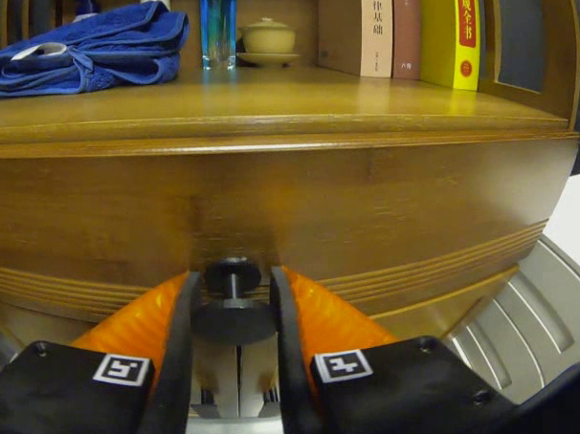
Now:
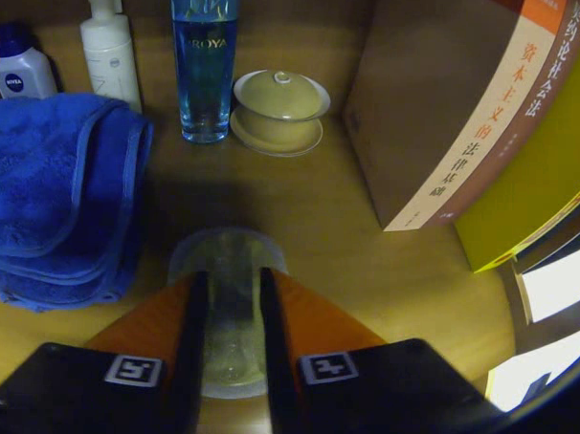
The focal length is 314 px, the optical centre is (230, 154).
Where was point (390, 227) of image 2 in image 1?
[364, 73]
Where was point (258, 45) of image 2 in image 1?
[249, 14]
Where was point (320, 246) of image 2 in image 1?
[314, 76]
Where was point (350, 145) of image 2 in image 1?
[325, 66]
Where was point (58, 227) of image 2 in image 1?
[135, 21]
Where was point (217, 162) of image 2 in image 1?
[230, 69]
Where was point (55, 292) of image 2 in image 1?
[118, 49]
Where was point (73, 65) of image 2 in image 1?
hidden
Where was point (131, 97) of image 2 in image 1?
hidden
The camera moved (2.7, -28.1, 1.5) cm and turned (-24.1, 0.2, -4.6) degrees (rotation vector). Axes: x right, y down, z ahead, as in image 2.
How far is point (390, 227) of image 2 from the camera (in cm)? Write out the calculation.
In image 1: (364, 73)
Lens distortion: too large to triangulate
Estimated depth ≈ 23.1 cm
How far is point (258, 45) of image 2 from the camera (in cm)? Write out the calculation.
In image 1: (249, 14)
Lens distortion: too large to triangulate
Estimated depth ≈ 28.6 cm
